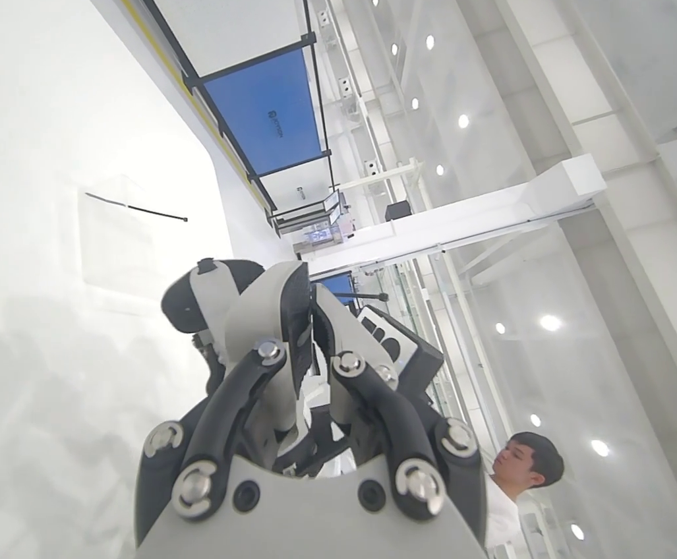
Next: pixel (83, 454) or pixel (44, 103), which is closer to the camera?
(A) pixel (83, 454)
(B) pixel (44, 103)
(A)

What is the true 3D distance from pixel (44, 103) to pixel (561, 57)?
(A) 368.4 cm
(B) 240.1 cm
(A)

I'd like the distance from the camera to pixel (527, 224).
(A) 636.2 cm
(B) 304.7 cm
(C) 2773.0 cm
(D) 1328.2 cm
(B)

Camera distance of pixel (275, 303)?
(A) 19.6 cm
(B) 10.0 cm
(B)

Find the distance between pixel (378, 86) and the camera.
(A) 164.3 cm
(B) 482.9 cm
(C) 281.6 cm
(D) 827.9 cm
(B)

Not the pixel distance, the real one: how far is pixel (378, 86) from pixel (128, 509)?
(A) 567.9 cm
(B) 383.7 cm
(A)

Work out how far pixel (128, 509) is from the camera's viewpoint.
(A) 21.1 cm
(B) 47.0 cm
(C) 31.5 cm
(A)

